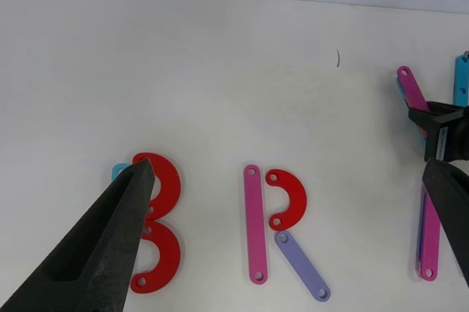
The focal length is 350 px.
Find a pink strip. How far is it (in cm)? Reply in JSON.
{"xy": [252, 172], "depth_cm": 38.9}
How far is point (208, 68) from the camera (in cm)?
41.6
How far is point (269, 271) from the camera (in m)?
0.367
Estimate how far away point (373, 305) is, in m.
0.378
